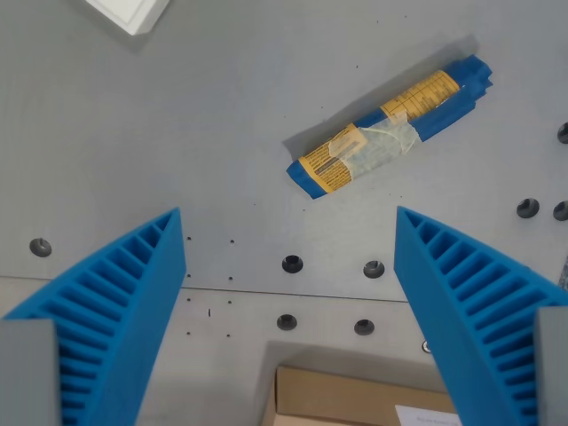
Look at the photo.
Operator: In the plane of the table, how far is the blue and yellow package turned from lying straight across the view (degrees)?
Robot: Approximately 33 deg.
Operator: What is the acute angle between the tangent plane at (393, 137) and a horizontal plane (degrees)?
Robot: Approximately 8 deg.
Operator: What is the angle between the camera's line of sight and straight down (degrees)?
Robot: Approximately 25 deg.
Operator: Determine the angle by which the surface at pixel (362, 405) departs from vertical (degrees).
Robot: Approximately 0 deg.
